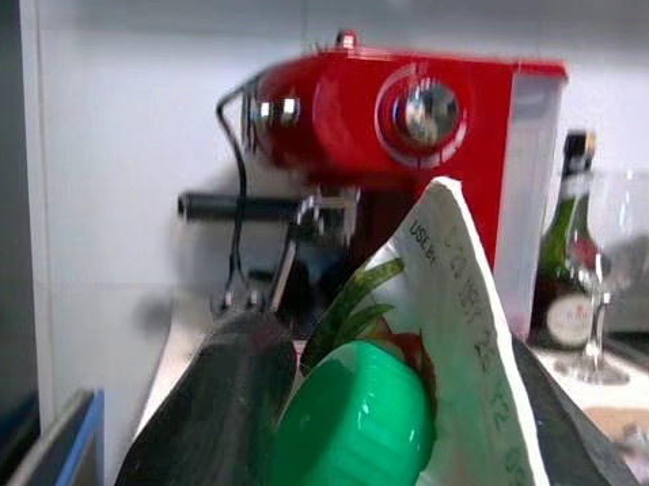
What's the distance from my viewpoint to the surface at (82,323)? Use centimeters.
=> It's 60 cm away.
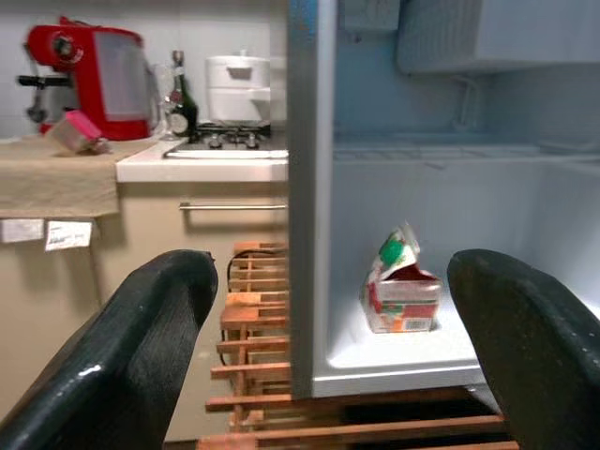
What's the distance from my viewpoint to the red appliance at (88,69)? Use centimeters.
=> It's 93 cm away.
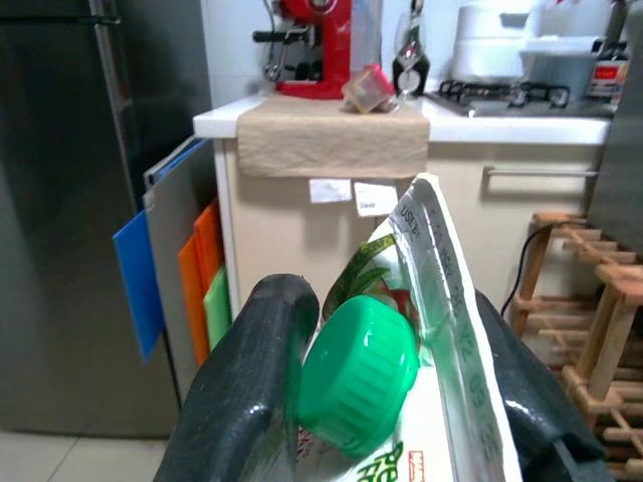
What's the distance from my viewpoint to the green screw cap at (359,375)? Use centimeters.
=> It's 7 cm away.
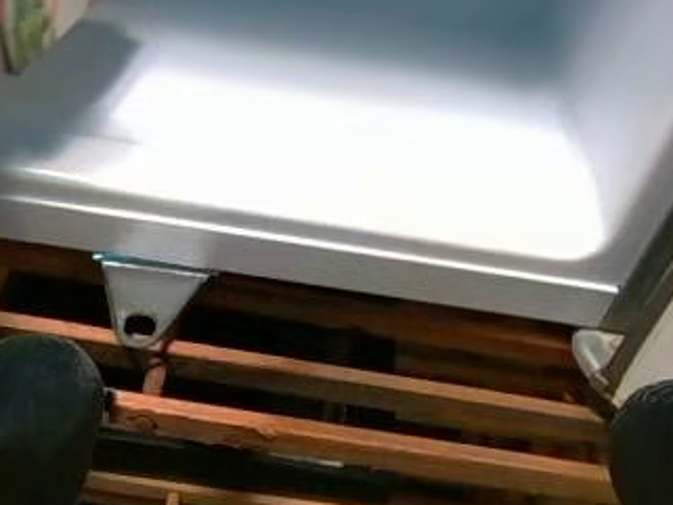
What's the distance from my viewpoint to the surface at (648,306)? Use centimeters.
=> It's 31 cm away.
